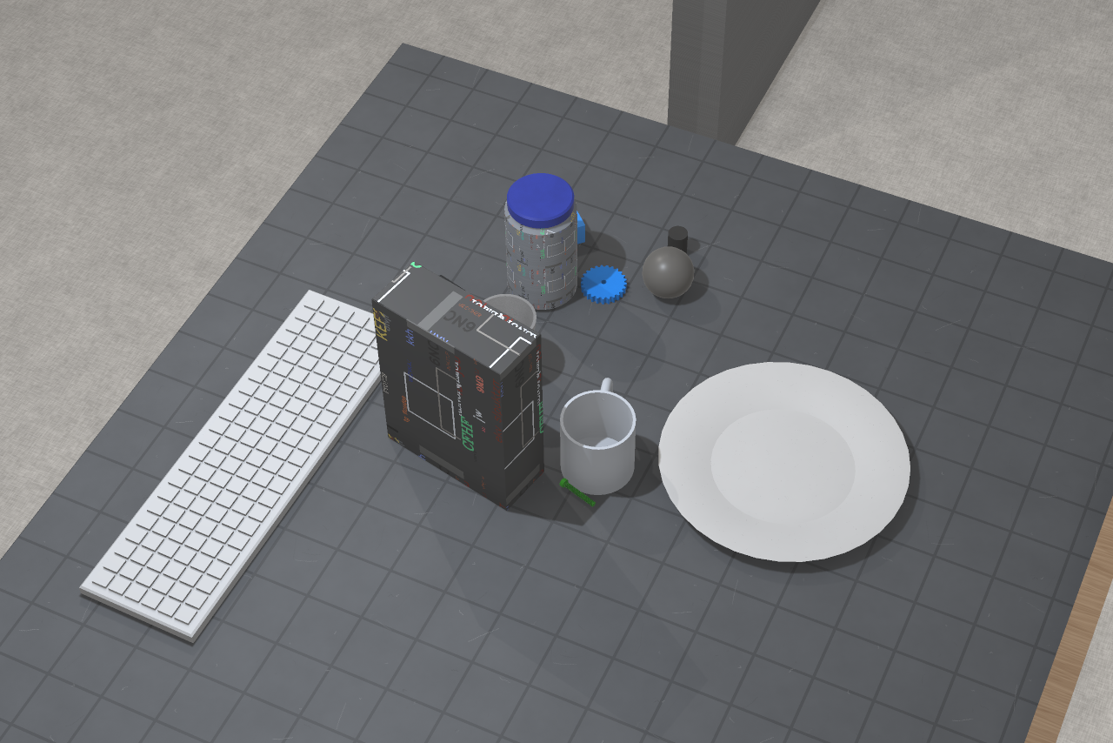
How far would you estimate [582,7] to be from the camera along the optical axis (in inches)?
141.14

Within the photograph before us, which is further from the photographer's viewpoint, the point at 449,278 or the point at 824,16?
the point at 824,16

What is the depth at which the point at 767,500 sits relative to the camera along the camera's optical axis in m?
2.004

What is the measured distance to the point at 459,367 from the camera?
1878mm

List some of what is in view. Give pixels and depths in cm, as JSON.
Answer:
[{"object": "plate", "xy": [784, 462], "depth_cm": 203.5}, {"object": "jar", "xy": [542, 240], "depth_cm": 208.5}]

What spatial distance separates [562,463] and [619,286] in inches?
10.15

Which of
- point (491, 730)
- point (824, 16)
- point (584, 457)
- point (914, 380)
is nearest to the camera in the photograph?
point (491, 730)

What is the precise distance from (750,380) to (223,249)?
53.40 inches

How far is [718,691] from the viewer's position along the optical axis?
186.8 centimetres

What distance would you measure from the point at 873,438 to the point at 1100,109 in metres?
1.571

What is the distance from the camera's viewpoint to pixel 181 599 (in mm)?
1919

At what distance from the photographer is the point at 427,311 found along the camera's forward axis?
74.35 inches

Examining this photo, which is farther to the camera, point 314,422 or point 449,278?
point 449,278

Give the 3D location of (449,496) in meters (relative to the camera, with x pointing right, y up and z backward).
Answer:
(-0.108, -0.126, -2.016)

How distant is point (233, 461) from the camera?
6.647ft

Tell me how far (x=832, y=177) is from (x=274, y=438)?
0.723 meters

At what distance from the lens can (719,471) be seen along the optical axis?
2.028 m

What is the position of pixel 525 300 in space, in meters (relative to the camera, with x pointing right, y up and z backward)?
(-0.032, 0.074, -2.070)
